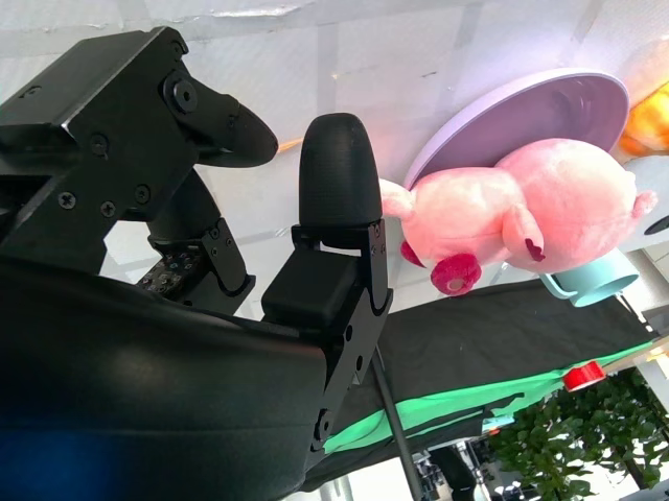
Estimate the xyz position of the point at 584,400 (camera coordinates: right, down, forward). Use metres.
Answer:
(2.379, 1.415, 3.921)

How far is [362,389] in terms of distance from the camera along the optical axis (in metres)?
0.915

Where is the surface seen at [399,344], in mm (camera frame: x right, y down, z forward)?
(141, 208, 936)

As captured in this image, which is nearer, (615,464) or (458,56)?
(458,56)

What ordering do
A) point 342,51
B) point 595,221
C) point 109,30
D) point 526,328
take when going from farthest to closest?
point 526,328 → point 595,221 → point 342,51 → point 109,30

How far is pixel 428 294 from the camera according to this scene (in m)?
0.599

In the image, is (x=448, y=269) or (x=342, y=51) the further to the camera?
(x=448, y=269)

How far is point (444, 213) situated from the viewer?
0.953ft

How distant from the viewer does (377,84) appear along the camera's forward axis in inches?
10.34

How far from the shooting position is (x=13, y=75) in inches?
7.41

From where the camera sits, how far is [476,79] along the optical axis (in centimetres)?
28.6

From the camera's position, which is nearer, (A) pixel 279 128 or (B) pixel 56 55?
(B) pixel 56 55

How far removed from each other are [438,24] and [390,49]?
3.1 cm

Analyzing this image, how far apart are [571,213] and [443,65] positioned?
131 millimetres

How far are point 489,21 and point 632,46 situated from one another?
14.4cm

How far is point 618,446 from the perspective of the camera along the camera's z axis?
3.715 meters

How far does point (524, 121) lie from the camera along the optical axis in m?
0.323

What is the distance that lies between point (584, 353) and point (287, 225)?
3.089ft

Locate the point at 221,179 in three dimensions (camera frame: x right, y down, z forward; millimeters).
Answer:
(-81, -52, 286)

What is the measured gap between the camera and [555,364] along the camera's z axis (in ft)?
3.172

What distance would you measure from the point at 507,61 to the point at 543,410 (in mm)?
4501

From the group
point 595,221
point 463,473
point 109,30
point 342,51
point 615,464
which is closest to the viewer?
point 109,30

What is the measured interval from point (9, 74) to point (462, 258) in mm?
279
